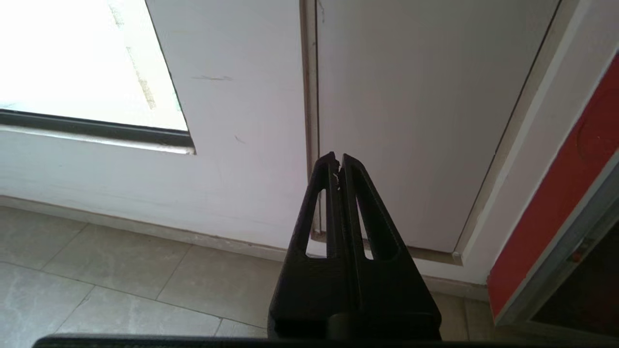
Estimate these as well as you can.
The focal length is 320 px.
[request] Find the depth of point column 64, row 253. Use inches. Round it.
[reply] about 57in
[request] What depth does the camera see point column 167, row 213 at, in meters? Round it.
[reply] about 1.36m
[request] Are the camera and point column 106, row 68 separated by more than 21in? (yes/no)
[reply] yes
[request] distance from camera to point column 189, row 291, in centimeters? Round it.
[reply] about 127cm
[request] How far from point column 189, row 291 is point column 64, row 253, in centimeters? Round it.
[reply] about 68cm
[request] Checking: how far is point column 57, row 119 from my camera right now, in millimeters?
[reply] about 1224mm
